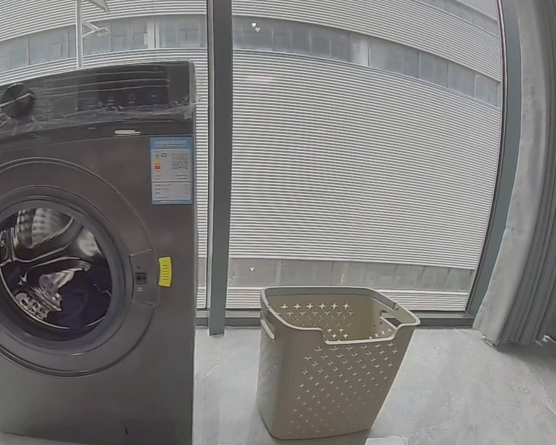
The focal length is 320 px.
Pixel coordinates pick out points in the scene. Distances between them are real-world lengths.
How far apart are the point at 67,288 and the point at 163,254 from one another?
24.6 cm

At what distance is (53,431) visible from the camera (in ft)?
1.729

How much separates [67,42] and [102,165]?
0.999 metres

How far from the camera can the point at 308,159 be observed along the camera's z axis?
134.2 centimetres

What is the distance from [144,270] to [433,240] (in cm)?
146.5

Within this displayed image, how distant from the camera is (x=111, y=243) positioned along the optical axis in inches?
20.14

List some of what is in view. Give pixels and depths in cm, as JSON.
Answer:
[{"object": "drum", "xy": [27, 242], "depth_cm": 50.2}]

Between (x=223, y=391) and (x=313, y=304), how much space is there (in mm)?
388

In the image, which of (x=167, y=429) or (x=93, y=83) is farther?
(x=167, y=429)

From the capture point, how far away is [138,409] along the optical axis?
0.569 metres

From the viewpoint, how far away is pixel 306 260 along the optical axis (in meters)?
1.430

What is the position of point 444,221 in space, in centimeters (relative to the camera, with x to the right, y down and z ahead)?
(81.4, -3.8, 159.3)

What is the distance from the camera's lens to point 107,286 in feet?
1.885

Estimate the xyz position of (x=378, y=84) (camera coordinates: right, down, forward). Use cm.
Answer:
(42.9, -57.2, 136.6)

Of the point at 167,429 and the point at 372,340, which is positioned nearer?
the point at 167,429

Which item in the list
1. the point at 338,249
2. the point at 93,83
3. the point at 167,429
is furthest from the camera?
the point at 338,249

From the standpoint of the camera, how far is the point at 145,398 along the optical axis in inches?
22.37

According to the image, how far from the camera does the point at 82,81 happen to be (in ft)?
1.497
